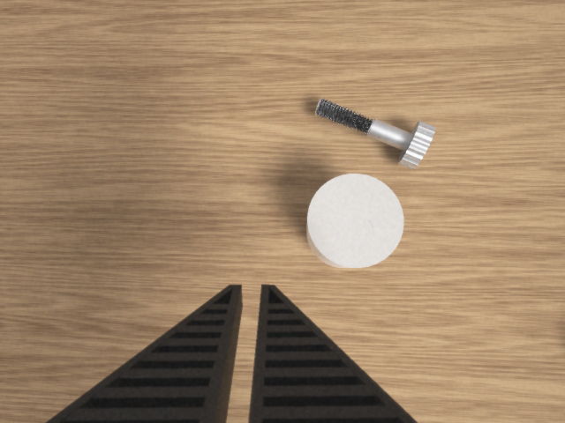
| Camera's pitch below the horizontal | 80° |
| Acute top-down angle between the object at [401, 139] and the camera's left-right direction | 25° |
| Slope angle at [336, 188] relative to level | 0° |
